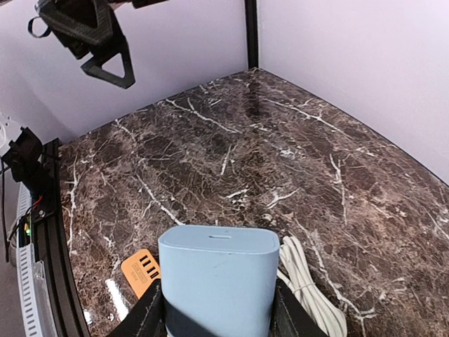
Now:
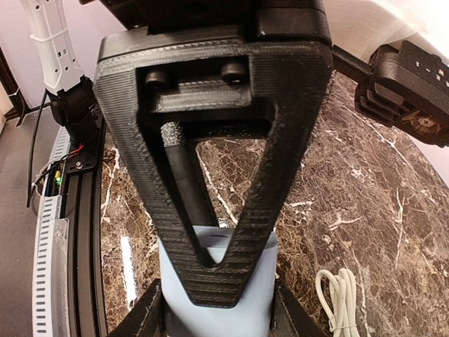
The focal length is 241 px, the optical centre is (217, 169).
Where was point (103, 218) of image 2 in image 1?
[71, 252]
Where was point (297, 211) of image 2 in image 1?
[234, 201]
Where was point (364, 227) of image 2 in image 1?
[303, 197]
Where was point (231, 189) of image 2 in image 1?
[172, 199]
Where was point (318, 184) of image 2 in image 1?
[250, 173]
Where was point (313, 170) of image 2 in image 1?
[243, 162]
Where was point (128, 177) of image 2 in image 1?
[84, 213]
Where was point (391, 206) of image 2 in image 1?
[327, 171]
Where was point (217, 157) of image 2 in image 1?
[156, 175]
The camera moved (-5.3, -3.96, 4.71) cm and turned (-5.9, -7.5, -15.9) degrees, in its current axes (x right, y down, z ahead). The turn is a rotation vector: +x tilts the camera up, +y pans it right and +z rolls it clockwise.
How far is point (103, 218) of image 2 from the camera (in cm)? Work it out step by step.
Same point in image 1: (71, 252)
Lens distortion: too large to triangulate
Depth ≈ 34.9 cm
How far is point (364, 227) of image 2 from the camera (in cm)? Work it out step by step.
Same point in image 1: (303, 197)
Lens distortion: too large to triangulate
Depth ≈ 33.3 cm
